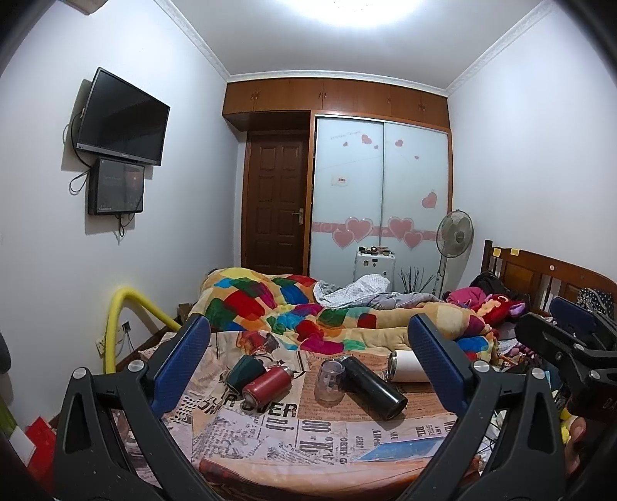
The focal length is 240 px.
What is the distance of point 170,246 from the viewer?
1.644m

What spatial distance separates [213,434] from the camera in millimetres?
333

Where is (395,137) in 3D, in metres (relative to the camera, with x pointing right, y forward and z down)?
(0.916, 2.211, -1.177)

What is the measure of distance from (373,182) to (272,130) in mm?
1590

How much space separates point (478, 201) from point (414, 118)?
1.153 metres

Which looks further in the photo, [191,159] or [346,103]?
[346,103]

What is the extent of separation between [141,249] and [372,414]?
157.1 cm

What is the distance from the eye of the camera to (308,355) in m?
0.751

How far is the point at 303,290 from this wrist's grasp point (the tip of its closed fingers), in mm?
1197

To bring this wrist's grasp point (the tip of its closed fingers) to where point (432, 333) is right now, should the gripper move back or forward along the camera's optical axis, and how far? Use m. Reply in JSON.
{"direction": "back", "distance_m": 0.040}

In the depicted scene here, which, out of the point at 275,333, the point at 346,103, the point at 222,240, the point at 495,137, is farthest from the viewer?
the point at 222,240

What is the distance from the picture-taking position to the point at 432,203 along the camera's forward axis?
227.6 centimetres

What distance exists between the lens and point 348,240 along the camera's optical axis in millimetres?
2412

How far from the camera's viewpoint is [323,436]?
0.358 m

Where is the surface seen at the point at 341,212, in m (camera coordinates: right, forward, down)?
(0.323, 2.384, -0.369)

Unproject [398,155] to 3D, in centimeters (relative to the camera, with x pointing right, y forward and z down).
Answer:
(93.9, 223.7, -98.2)

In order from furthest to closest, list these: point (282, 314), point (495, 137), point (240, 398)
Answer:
point (495, 137)
point (282, 314)
point (240, 398)

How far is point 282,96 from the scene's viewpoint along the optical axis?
2.206m

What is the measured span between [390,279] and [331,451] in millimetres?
1894

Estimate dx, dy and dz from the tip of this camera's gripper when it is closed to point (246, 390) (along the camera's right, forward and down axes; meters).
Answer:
(-0.134, 0.293, 0.266)

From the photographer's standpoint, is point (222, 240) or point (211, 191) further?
point (222, 240)

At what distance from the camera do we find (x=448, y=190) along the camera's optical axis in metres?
2.239

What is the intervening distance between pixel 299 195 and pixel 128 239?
7.120ft

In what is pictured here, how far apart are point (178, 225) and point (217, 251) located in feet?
2.948

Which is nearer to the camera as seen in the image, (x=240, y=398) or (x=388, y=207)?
(x=240, y=398)

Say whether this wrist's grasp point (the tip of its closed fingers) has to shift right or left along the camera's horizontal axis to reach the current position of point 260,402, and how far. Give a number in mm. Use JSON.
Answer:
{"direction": "left", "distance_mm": 103}

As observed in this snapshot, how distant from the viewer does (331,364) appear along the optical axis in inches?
19.27
